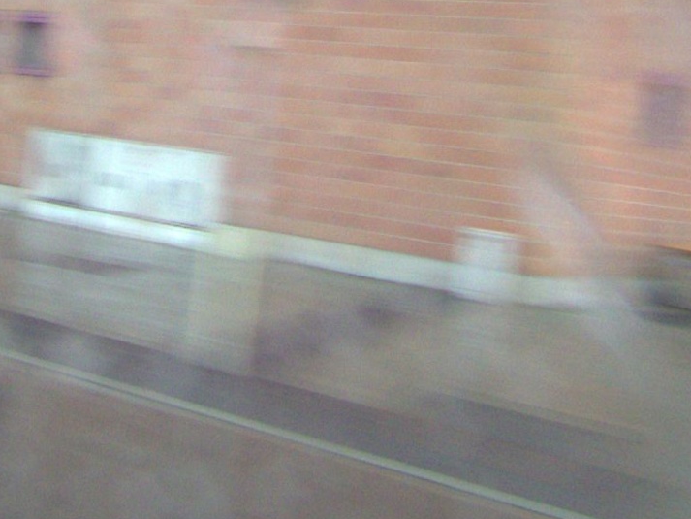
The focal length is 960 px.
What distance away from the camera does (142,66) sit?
14.2m

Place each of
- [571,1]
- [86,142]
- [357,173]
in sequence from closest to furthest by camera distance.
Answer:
[571,1]
[357,173]
[86,142]

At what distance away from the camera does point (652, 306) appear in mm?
14247

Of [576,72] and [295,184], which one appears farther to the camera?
[295,184]

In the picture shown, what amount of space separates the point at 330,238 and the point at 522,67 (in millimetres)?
3274

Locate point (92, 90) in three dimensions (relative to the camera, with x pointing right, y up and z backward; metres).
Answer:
(-3.96, 2.53, -14.51)

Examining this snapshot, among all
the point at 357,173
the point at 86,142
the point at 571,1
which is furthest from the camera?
the point at 86,142

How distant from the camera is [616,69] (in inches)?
505

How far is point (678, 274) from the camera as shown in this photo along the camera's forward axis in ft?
45.9

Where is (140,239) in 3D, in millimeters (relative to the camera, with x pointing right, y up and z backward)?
(-3015, 273, -13832)

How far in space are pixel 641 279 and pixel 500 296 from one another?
3053 millimetres

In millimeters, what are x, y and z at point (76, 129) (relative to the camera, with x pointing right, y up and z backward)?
(-4248, 1964, -14628)

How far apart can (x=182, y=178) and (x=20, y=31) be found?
4.27 metres

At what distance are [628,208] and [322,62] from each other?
4.52 meters

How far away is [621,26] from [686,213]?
358 cm

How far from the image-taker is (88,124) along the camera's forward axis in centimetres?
1456

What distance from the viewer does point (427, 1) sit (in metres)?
12.5

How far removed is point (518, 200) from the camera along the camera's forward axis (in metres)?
12.3

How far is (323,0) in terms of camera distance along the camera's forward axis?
1306 cm

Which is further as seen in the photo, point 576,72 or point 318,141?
point 318,141

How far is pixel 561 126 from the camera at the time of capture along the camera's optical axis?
12.0 metres

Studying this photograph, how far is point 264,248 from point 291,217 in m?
0.56
